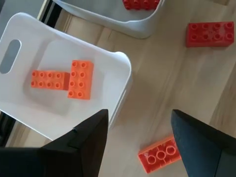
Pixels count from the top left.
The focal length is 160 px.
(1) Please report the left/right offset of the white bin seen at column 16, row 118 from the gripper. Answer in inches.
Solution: 6 inches to the left
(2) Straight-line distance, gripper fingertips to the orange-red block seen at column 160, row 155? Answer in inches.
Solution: Approx. 6 inches
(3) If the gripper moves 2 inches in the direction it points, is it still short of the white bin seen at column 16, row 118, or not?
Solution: Yes
